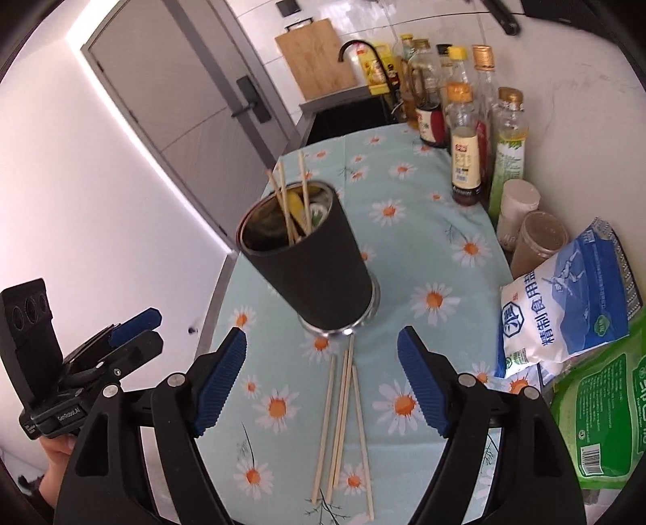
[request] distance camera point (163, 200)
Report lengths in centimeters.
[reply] 137.6 cm.
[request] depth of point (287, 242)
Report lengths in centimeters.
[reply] 28.8 cm.
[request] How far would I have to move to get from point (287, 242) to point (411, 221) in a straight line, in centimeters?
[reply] 21.3 cm.
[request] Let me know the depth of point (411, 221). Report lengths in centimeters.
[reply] 38.1 cm.
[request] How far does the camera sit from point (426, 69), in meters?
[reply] 0.348 m.
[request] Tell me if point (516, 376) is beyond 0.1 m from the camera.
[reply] Yes.
